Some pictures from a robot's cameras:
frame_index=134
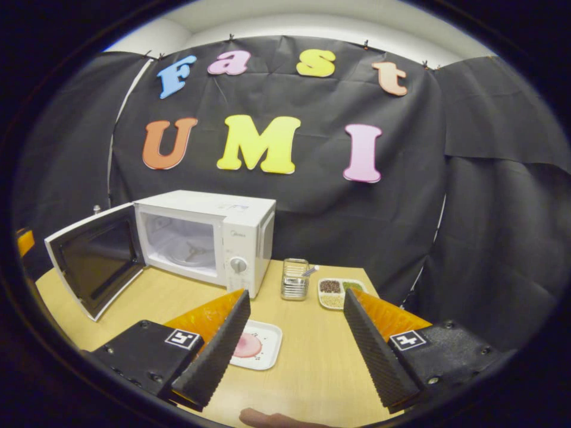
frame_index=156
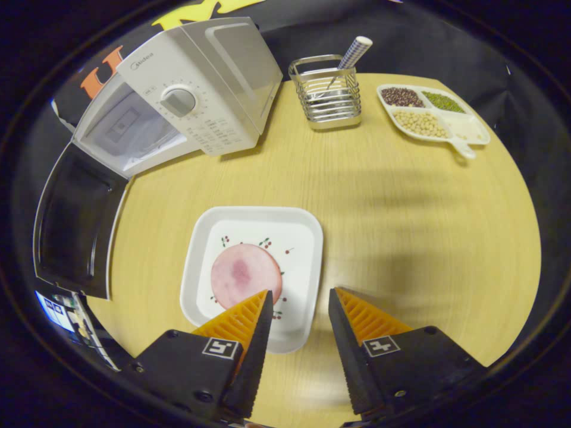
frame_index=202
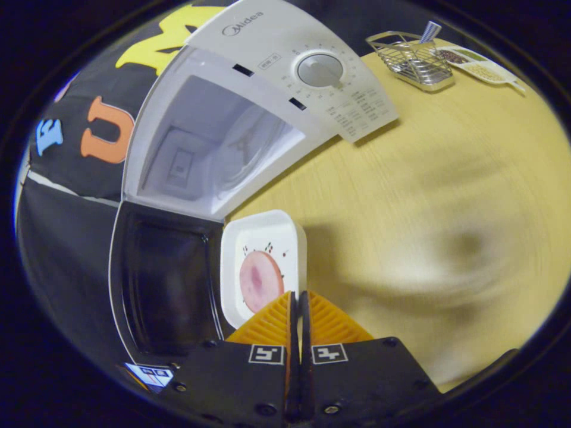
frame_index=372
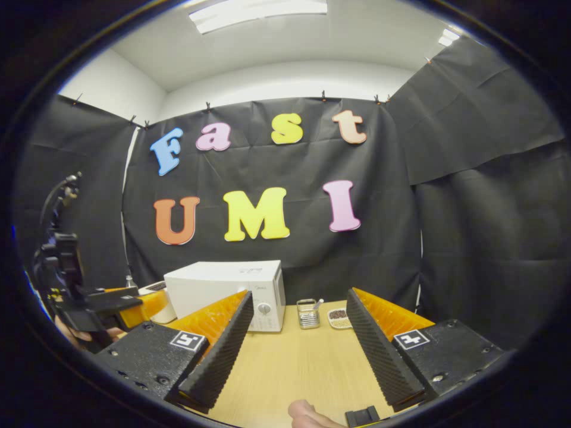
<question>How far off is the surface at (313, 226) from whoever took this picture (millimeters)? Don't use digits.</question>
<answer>nine hundred forty millimetres</answer>
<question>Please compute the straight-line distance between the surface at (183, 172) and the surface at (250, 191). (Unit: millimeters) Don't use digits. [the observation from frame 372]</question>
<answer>four hundred thirty-three millimetres</answer>
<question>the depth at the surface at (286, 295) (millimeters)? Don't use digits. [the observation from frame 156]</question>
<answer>one hundred sixty-four millimetres</answer>
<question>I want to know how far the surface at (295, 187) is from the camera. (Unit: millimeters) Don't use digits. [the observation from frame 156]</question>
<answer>two hundred nine millimetres</answer>
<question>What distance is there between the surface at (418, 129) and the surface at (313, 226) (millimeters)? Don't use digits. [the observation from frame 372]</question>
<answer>eight hundred twenty-three millimetres</answer>
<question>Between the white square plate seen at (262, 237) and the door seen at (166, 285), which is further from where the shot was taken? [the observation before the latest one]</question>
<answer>the door</answer>
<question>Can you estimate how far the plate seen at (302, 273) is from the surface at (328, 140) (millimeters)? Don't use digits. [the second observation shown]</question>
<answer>one hundred eighty-one millimetres</answer>
